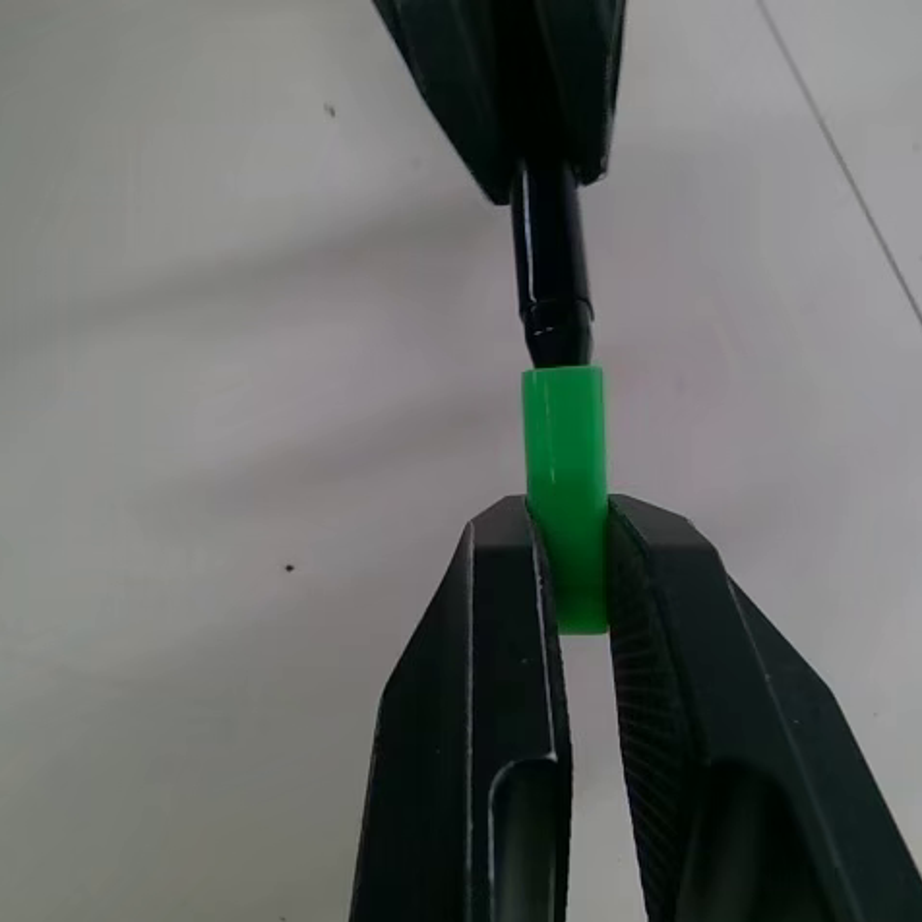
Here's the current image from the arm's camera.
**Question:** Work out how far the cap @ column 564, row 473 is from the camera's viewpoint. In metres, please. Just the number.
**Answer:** 0.10

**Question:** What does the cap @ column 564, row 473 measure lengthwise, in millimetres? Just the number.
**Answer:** 34

